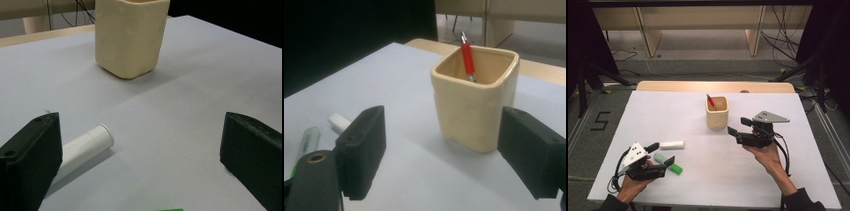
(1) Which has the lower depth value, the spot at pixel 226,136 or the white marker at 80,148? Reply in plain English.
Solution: The spot at pixel 226,136 is the nearer one.
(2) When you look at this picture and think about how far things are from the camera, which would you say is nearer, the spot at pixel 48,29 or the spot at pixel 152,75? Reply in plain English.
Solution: It's the spot at pixel 152,75.
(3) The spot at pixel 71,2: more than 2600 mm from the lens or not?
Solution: no
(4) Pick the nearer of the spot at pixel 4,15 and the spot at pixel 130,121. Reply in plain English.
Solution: Pretty sure it's the spot at pixel 130,121.
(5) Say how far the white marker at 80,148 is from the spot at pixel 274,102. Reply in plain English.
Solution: The distance is about 300 mm.
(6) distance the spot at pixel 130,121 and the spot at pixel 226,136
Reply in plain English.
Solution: Around 170 mm.
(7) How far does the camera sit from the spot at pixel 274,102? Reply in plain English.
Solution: 338 mm, roughly.
